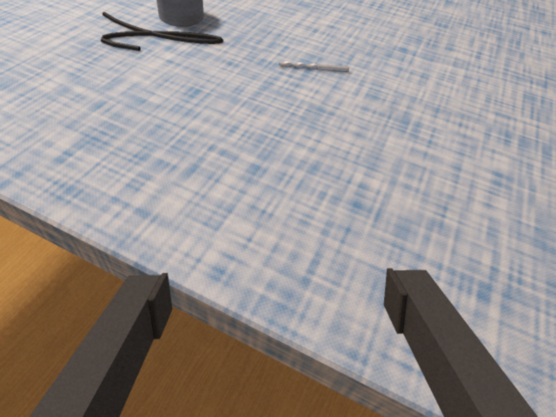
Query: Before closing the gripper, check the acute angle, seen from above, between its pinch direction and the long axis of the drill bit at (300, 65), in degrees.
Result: 2 degrees.
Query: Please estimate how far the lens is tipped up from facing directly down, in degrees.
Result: 40 degrees.
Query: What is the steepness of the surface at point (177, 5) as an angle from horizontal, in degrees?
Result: 90 degrees.
